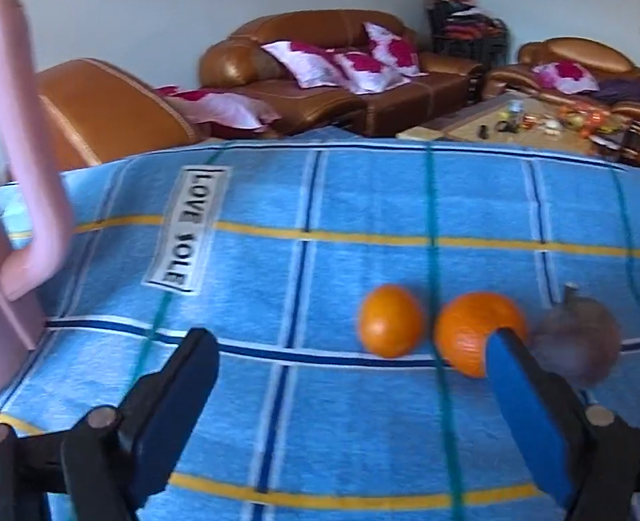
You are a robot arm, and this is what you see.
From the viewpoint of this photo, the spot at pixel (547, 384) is 3.1 inches away.
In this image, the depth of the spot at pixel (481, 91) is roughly 115.8 inches.
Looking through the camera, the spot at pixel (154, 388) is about 3.3 inches away.
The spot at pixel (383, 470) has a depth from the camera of 6.0 inches.
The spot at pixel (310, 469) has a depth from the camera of 6.1 inches.
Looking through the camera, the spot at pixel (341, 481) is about 5.9 inches away.
